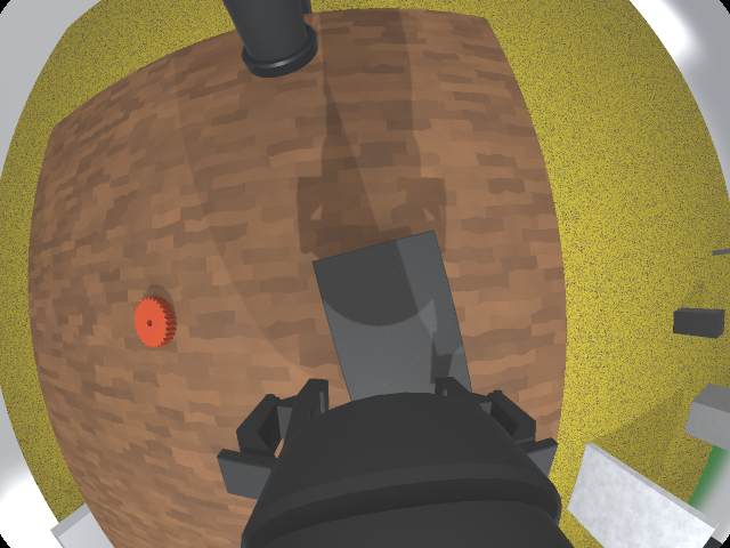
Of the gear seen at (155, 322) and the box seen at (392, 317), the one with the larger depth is the gear.
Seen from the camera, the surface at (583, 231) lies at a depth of 1050 mm.
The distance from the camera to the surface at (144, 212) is 238 mm.
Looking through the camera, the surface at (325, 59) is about 247 mm away.
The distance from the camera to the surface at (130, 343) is 231 mm.
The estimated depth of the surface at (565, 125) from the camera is 1077 mm.
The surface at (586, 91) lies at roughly 1095 mm from the camera.
